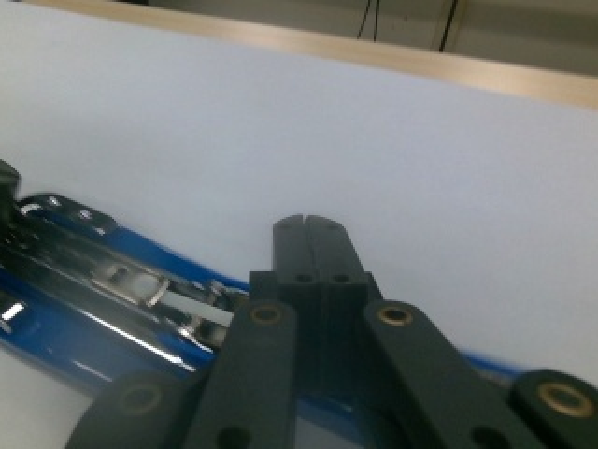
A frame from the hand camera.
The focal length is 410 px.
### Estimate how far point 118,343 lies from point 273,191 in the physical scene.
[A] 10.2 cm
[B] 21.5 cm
[A] 10.2 cm

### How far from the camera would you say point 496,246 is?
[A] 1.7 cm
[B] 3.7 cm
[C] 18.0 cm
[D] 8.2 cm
[C] 18.0 cm

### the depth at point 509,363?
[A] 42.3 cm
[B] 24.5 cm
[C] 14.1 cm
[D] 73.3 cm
[C] 14.1 cm

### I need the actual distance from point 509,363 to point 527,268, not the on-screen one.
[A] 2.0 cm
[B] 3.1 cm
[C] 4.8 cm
[C] 4.8 cm

